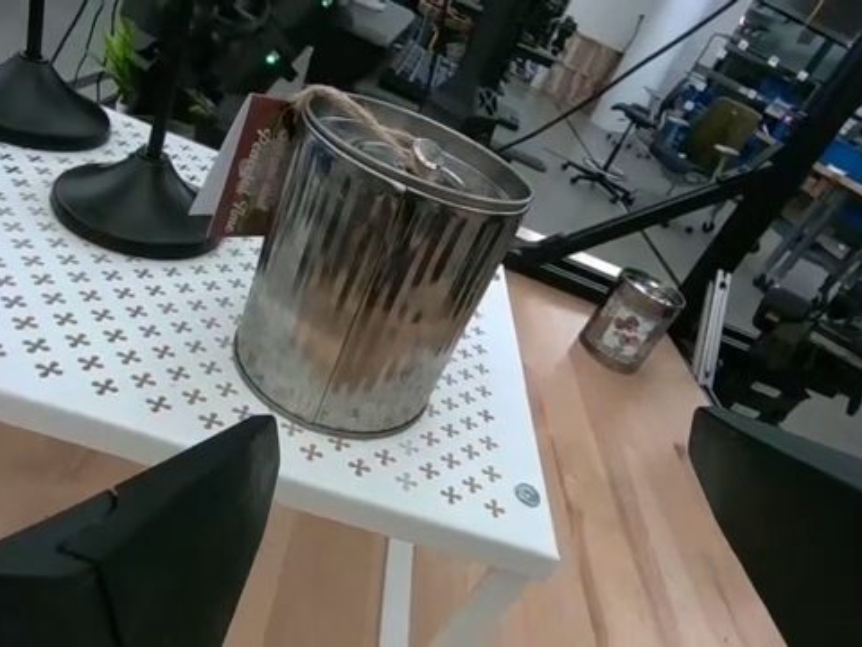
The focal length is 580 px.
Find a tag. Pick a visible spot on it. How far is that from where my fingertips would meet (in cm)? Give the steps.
Where the fingertips would meet: at (480, 432), depth ≈ 11.0 cm
Tag: at (239, 191), depth ≈ 18.9 cm
Ahead = object depth − fingertip depth = 18.9 − 11.0 = 7.9 cm
Right of the fingertips ≈ -7.1 cm
Down from the fingertips ≈ -6.4 cm
Total distance = √(ahead² + right² + down²) = √(7.9² + (-7.1)² + (-6.4)²) = 12.4 cm
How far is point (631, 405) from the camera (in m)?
0.59
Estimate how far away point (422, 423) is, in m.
0.22
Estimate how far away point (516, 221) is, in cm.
17.0
